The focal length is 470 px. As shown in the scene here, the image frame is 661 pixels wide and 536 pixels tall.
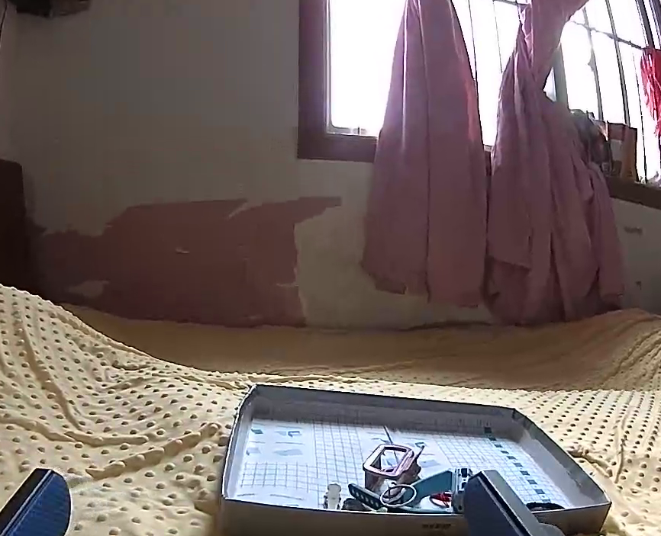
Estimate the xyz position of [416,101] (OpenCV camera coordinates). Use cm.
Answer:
(25.9, -49.1, 131.0)

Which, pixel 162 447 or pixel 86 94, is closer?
pixel 162 447

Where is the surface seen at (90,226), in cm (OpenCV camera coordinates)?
(-72.4, -14.8, 130.6)

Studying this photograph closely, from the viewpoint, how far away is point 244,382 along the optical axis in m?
0.65

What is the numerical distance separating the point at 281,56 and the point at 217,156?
37.4cm

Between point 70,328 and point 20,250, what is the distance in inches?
30.38

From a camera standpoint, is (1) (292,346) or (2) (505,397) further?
(1) (292,346)

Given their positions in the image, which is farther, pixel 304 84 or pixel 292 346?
pixel 304 84

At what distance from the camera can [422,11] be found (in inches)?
51.60

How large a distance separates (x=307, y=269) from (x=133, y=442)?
0.97 meters

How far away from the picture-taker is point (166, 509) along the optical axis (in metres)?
0.33

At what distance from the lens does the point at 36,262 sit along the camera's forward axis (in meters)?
1.29

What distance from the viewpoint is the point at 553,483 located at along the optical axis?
42.8 centimetres

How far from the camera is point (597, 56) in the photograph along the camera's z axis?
59.94 inches

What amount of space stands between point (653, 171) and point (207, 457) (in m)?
1.89

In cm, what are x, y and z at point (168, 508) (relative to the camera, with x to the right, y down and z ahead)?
(-13.3, 19.9, 33.7)

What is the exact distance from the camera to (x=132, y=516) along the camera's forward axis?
307mm

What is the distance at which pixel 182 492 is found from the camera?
369 millimetres

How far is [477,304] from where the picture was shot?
4.543 feet

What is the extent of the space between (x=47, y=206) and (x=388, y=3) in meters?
1.29

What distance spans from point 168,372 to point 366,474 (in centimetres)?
33.9

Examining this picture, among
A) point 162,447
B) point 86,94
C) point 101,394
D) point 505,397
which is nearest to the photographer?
point 162,447

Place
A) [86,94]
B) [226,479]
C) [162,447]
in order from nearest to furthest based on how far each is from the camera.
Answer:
[226,479]
[162,447]
[86,94]
